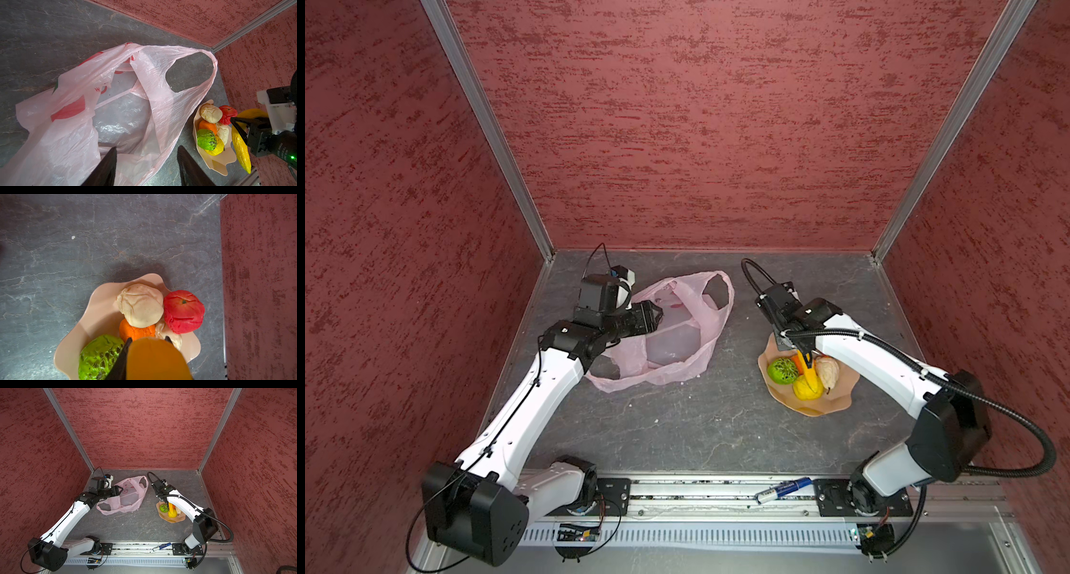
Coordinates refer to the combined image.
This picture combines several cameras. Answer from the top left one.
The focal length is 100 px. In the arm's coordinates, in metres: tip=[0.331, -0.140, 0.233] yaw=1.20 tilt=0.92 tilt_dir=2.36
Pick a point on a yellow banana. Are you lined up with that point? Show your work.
Yellow banana: at (241, 145)
Spot straight below the gripper: (107, 140)
Offset right in the picture ≈ 0.314 m
Offset up in the picture ≈ -0.014 m
Picture right, in the arm's axes = (cos(yaw), sin(yaw)) = (cos(1.20), sin(1.20)) = (0.362, 0.932)
Picture up, in the arm's axes = (-sin(yaw), cos(yaw)) = (-0.932, 0.362)
Move = offset right × picture right + offset up × picture up = 0.314 × (0.362, 0.932) + (-0.014) × (-0.932, 0.362) = (0.127, 0.288) m
New position = tip + move = (0.331, -0.140) + (0.127, 0.288) = (0.458, 0.148) m
Distance to move = √(0.127² + 0.288²) = 0.315 m
Lined up (within 0.02 m)? 0.315 ≥ 0.02, so no
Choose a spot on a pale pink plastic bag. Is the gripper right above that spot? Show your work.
Pale pink plastic bag: at (112, 104)
Spot straight below the gripper: (107, 140)
Offset right in the picture ≈ 0.004 m
Offset up in the picture ≈ 0.091 m
Picture right, in the arm's axes = (cos(yaw), sin(yaw)) = (cos(1.20), sin(1.20)) = (0.362, 0.932)
Picture up, in the arm's axes = (-sin(yaw), cos(yaw)) = (-0.932, 0.362)
Move = offset right × picture right + offset up × picture up = 0.004 × (0.362, 0.932) + 0.091 × (-0.932, 0.362) = (-0.083, 0.037) m
New position = tip + move = (0.331, -0.140) + (-0.083, 0.037) = (0.248, -0.103) m
Distance to move = √((-0.083)² + 0.037²) = 0.091 m
Lined up (within 0.02 m)? 0.091 ≥ 0.02, so no
